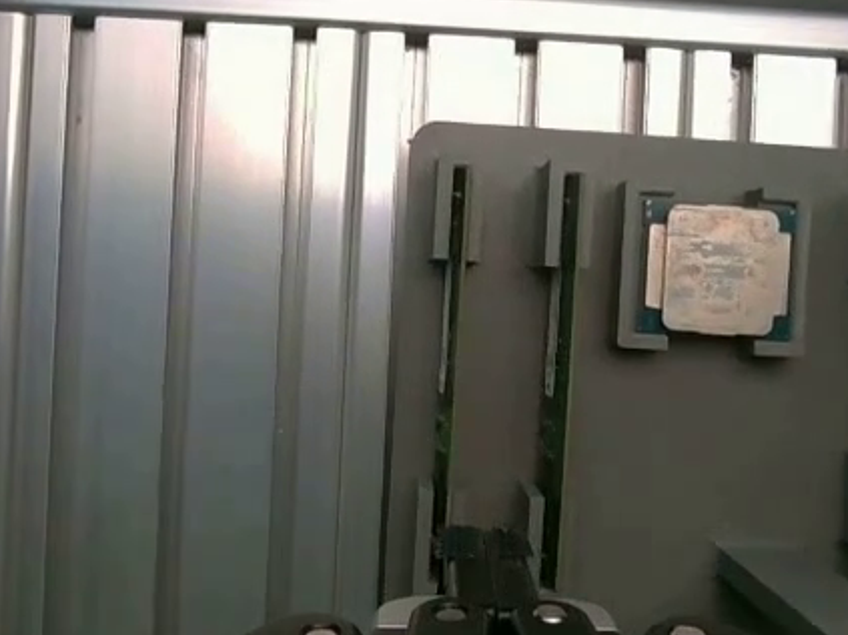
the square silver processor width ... 1.7 inches
